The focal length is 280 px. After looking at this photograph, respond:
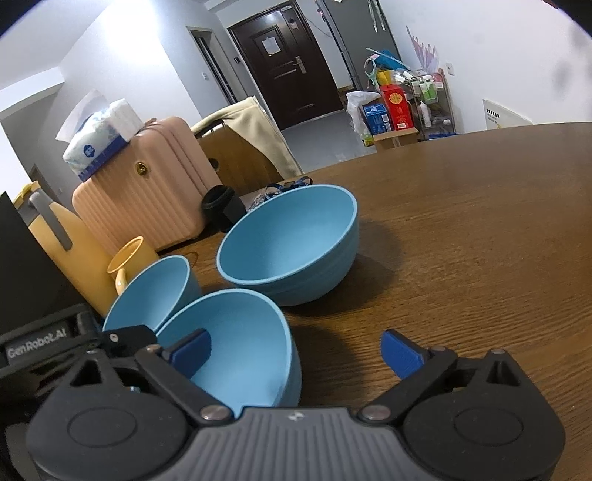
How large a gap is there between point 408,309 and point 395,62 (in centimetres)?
244.1

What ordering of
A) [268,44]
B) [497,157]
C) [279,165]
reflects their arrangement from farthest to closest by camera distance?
1. [268,44]
2. [279,165]
3. [497,157]

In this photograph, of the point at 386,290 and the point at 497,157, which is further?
the point at 497,157

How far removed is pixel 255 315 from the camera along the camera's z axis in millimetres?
223

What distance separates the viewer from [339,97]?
4013mm

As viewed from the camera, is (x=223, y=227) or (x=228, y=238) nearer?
(x=228, y=238)

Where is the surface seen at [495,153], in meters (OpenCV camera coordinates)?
(0.334, -0.190, 0.345)

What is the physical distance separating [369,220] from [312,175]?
0.221m

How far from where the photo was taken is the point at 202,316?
24.1cm

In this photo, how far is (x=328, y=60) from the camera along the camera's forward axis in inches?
141.30

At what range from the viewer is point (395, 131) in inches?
62.39

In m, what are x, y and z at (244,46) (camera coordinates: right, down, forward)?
(-0.902, -3.720, 3.487)

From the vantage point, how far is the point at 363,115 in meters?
1.734

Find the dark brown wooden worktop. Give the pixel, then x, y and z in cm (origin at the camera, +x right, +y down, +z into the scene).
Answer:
(463, 229), at (18.8, -4.2, 27.0)

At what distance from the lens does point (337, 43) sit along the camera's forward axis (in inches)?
85.78

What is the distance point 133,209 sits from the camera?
0.467 m

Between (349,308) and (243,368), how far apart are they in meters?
0.116

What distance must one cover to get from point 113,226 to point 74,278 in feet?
0.519
